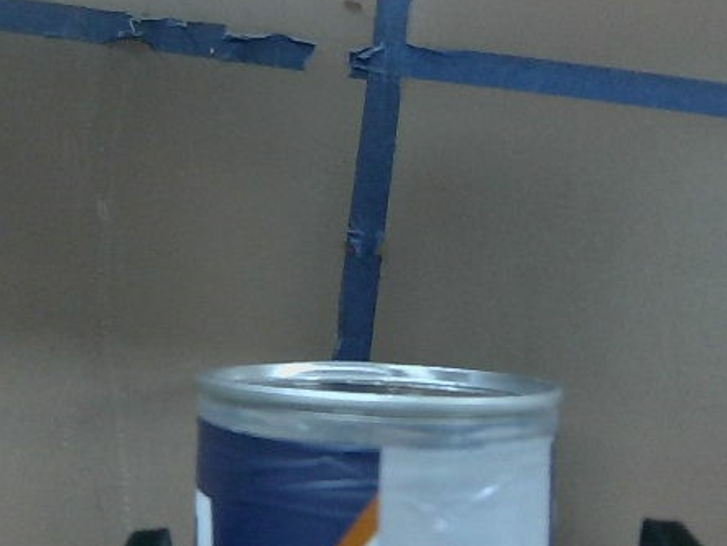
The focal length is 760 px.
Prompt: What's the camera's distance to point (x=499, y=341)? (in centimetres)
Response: Roughly 21 centimetres

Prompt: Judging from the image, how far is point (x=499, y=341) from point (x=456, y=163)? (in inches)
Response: Roughly 2 inches

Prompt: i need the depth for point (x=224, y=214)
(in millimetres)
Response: Roughly 209 millimetres

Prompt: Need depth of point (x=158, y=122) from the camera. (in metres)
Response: Roughly 0.21 metres

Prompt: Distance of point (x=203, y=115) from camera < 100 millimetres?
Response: Nope

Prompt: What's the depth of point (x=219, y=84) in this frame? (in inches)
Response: Roughly 8 inches

